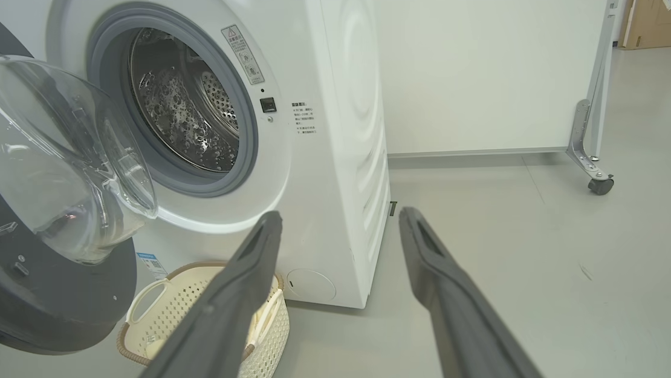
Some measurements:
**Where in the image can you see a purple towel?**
no purple towel in view

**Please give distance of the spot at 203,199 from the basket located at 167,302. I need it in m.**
0.243

